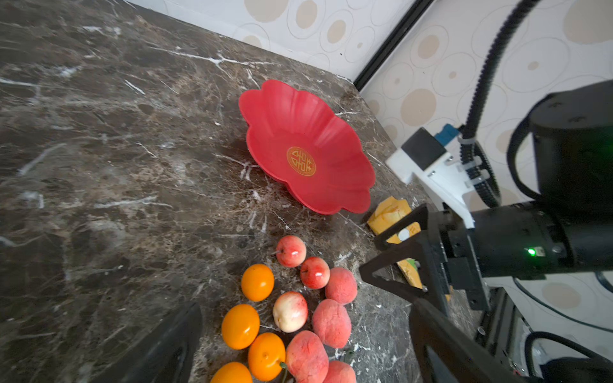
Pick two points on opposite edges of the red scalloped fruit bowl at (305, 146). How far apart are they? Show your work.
True size ≈ 24.6 cm
Opposite edges: (247, 91), (368, 207)
Size in the image = √((368 − 247)² + (207 − 91)²) = 168 px
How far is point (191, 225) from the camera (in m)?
0.230
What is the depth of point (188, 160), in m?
0.267
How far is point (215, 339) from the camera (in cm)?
19.3
